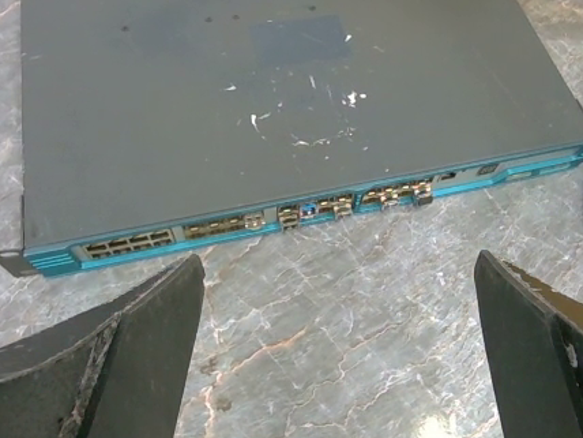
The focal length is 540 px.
Is the flat dark grey box located at (284, 74) less than 15 centimeters from where the fingers end?
No.
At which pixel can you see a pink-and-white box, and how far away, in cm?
Not in this picture.
